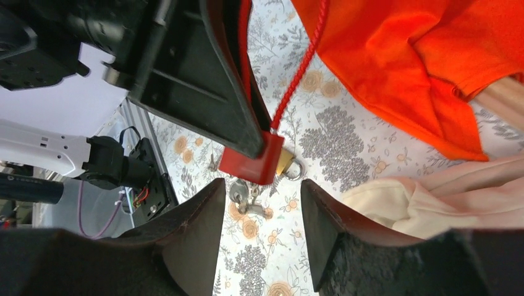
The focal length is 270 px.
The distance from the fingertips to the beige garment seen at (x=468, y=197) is 19.9 centimeters.
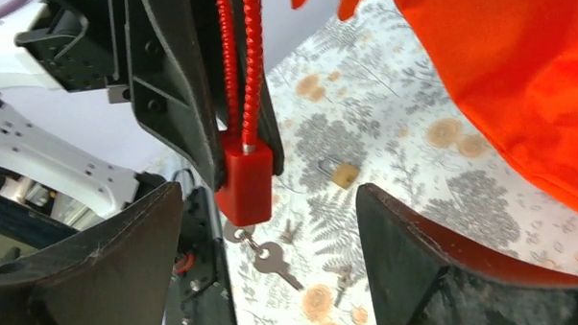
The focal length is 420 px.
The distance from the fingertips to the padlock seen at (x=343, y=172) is 39.0 centimeters.
